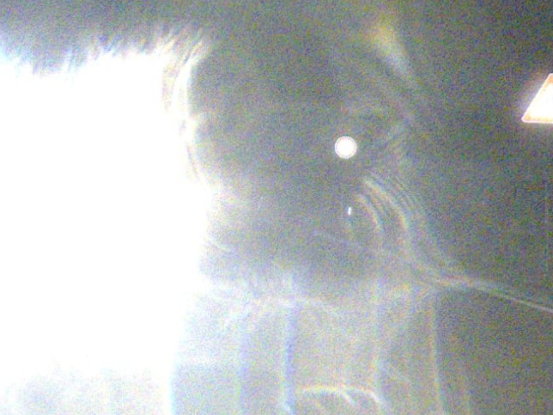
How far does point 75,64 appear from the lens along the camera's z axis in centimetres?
2548

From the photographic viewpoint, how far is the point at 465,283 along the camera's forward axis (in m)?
44.1

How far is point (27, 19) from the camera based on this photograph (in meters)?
25.4

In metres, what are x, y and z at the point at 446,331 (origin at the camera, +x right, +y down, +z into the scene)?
(2.54, 1.83, 43.70)

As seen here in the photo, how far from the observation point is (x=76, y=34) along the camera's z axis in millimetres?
25393

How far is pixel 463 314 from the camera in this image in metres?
43.7

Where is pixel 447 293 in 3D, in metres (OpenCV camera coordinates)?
(2.55, 1.27, 43.82)

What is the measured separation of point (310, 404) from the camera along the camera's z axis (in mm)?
21270

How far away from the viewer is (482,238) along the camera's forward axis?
43.9m

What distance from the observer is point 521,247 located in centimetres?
4374

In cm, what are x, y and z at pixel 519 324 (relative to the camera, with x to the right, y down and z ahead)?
(362, 173, 4370)

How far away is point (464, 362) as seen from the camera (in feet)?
143
